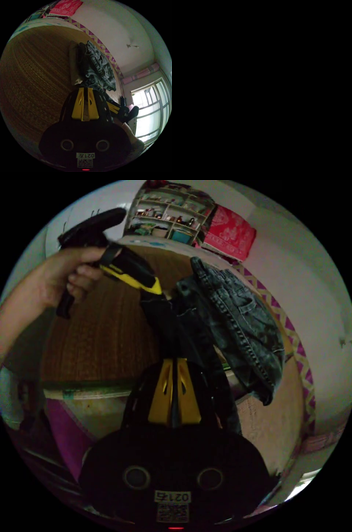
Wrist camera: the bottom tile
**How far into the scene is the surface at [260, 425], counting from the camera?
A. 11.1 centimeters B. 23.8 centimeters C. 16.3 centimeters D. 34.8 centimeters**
D

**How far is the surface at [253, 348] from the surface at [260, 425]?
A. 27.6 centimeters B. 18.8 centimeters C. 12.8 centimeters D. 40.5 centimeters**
D

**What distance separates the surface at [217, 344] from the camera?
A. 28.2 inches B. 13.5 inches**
B

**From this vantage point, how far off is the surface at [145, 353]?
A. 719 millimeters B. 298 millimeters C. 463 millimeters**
B

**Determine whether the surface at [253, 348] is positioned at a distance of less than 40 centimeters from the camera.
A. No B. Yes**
B

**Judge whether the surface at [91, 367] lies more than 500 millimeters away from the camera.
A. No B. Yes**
A

